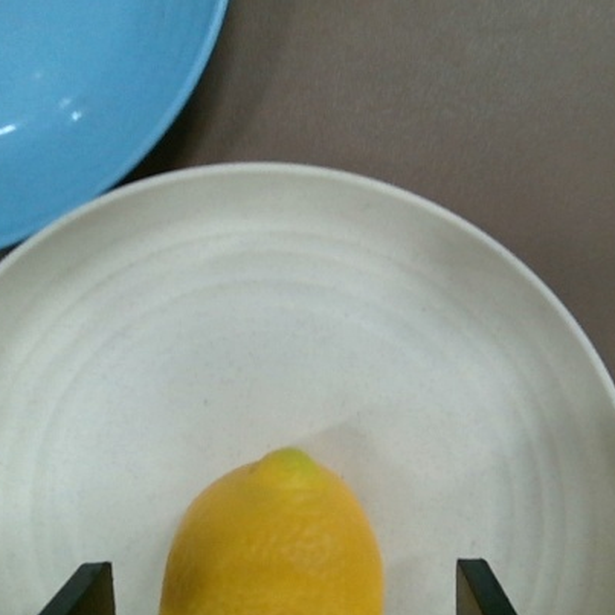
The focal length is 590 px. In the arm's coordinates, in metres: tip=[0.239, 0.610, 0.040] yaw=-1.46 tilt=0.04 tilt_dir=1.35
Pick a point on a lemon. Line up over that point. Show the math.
Lemon: pixel (275, 582)
Spot straight below the gripper: (285, 571)
Gap right in the picture ≈ 0.000 m
Gap up in the picture ≈ 0.006 m
Picture right, in the arm's axes = (cos(yaw), sin(yaw)) = (cos(-1.46), sin(-1.46)) = (0.111, -0.994)
Picture up, in the arm's axes = (-sin(yaw), cos(yaw)) = (0.994, 0.111)
Move = gap right × picture right + gap up × picture up = 0.000 × (0.111, -0.994) + 0.006 × (0.994, 0.111) = (0.006, 0.001) m
New position = tip + move = (0.239, 0.610) + (0.006, 0.001) = (0.245, 0.611) m
Distance to move = √(0.006² + 0.001²) = 0.006 m
Lined up to begin with (within 0.02 m)? 0.006 < 0.02, so yes
